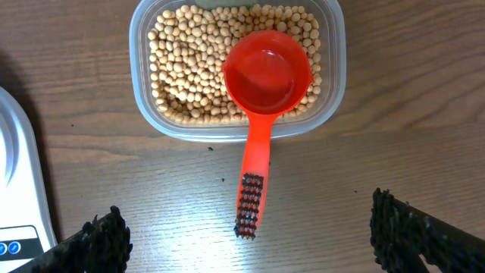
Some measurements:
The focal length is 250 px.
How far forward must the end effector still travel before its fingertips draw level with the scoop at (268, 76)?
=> 4.9 in
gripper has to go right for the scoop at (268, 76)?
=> Yes
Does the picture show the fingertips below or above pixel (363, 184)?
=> Below
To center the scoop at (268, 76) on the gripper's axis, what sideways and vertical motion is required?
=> 0.9 in right, 1.3 in up
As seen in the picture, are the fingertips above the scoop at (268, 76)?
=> No
